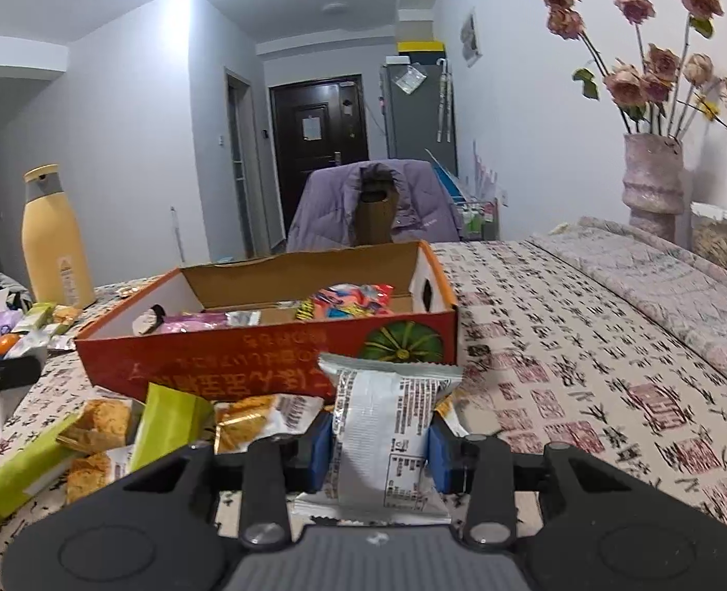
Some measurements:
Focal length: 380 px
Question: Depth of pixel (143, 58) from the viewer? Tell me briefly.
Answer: The distance between the lens and pixel (143, 58) is 2.26 meters.

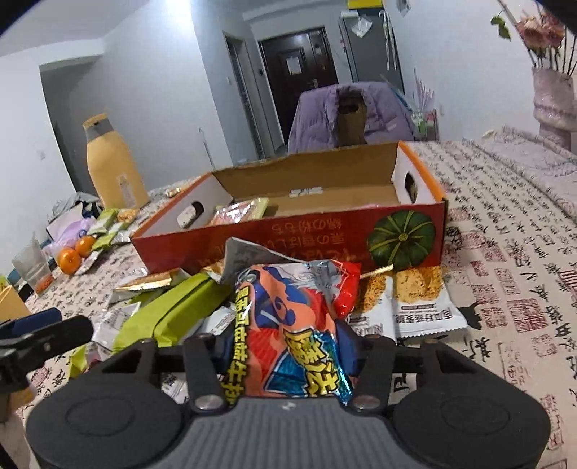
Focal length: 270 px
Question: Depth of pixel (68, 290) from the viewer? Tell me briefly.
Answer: The distance between the lens and pixel (68, 290) is 0.38 meters.

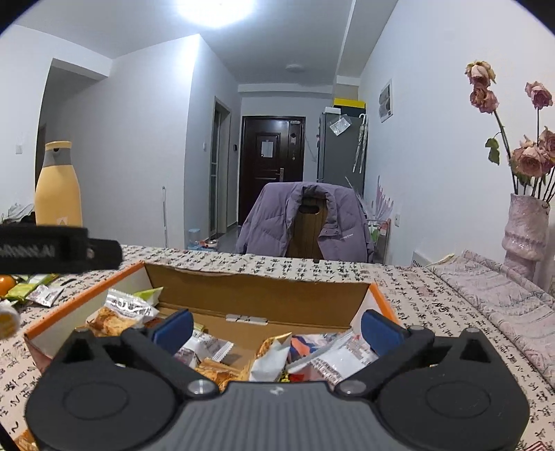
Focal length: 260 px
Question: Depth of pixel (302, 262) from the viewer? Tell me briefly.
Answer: The distance between the lens and pixel (302, 262) is 0.61 meters.

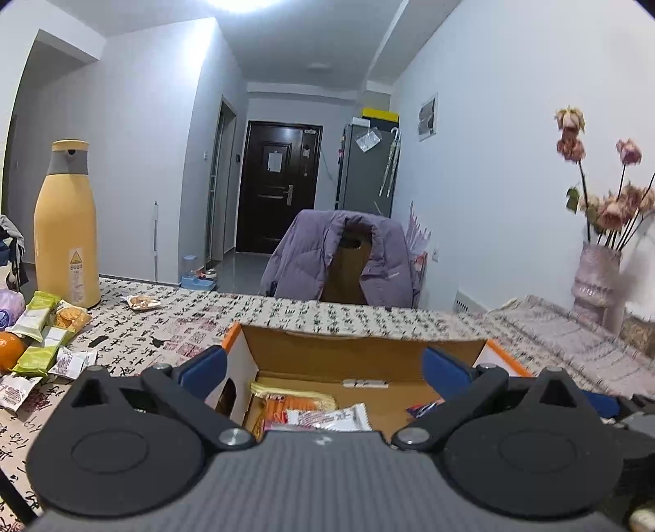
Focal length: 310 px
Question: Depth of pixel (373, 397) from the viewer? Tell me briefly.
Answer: The distance between the lens and pixel (373, 397) is 0.34 meters.

